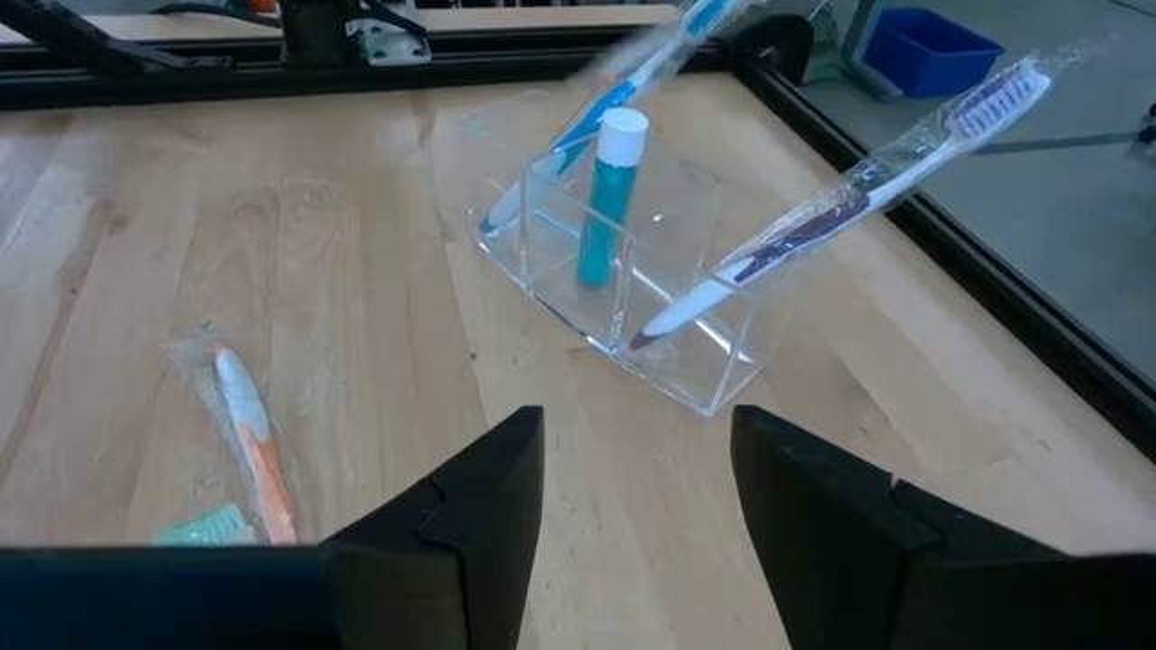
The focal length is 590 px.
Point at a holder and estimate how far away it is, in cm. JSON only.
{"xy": [676, 235], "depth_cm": 37.2}
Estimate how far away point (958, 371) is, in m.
0.307
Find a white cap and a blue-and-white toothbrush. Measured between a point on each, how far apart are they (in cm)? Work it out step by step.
White cap: pixel (624, 127), depth ≈ 27.0 cm
Blue-and-white toothbrush: pixel (1014, 105), depth ≈ 15.8 cm
Difference in the image plane ≈ 10.3 cm
Depth difference = 27.0 - 15.8 = 11.2 cm
Straight-line distance = sqrt(difference in the image plane^2 + depth difference^2) = sqrt(10.3^2 + 11.2^2) = 15.2 cm
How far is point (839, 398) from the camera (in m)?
0.290
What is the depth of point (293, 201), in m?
0.365
